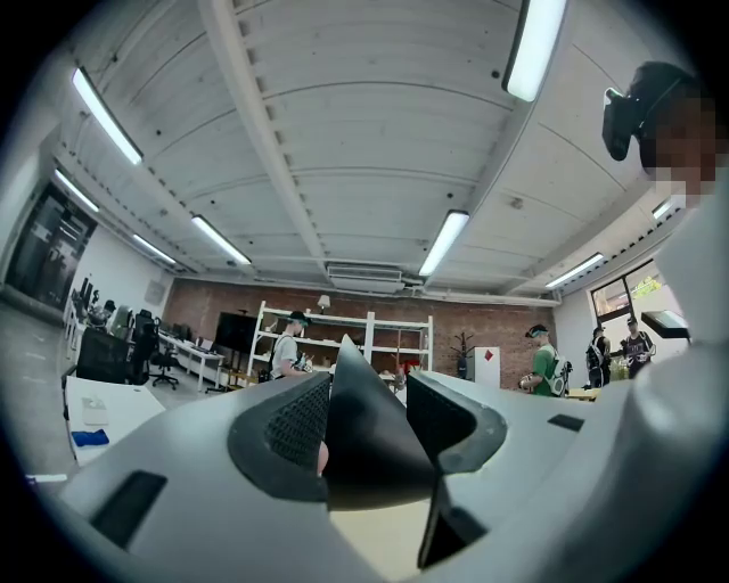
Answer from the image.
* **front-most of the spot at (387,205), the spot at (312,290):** The spot at (387,205).
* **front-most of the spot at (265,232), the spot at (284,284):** The spot at (265,232).
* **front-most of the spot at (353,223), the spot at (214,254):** The spot at (353,223).
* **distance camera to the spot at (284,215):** 1.97 m.
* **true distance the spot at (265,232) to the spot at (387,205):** 1.82 m.
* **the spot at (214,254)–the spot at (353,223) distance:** 3.02 m.
